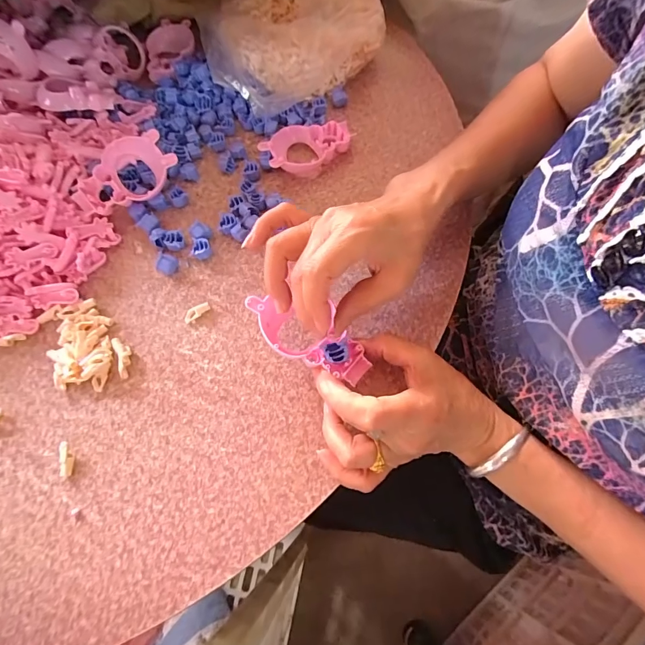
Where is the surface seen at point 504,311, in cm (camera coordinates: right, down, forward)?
(14.3, -0.9, 29.0)

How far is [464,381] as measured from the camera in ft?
0.914

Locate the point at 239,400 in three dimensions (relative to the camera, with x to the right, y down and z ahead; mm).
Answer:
(-68, 64, 302)

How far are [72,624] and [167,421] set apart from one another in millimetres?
138

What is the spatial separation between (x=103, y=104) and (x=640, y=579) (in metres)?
0.642

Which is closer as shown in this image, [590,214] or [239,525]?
[590,214]

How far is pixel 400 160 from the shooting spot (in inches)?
16.10

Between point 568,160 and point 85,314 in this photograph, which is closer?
point 568,160

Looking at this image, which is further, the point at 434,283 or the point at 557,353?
the point at 434,283

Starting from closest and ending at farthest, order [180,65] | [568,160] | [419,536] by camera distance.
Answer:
[568,160] < [419,536] < [180,65]

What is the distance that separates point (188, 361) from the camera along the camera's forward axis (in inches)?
12.52

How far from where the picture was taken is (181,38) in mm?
519

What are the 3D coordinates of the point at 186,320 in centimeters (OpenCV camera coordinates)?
(-12.2, -0.2, 33.2)

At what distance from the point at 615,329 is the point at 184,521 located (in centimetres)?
30.0

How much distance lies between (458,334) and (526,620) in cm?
70.3

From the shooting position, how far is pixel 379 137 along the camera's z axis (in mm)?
428

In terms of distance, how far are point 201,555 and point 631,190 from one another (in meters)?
0.333

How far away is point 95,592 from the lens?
0.251 meters

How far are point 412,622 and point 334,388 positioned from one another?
92.6 cm

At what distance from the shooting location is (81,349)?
31.0 centimetres

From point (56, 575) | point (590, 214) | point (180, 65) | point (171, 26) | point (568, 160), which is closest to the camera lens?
point (590, 214)

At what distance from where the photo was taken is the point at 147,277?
0.357 m

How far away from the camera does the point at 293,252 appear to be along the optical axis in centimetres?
26.2
